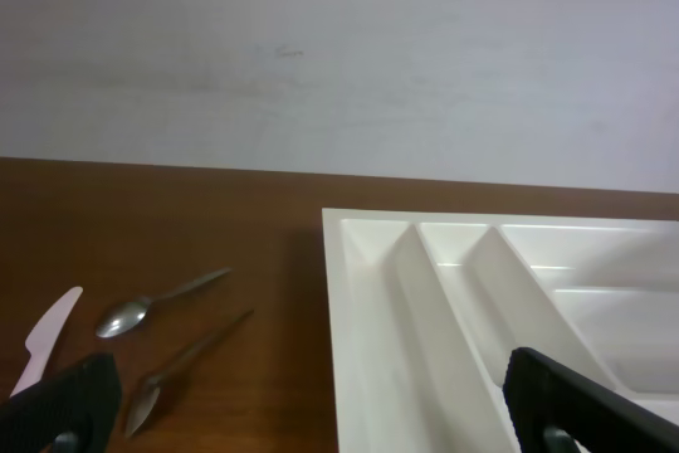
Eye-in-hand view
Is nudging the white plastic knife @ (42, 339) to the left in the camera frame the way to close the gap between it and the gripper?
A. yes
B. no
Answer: B. no
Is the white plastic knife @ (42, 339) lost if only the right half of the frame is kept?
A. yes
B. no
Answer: A. yes
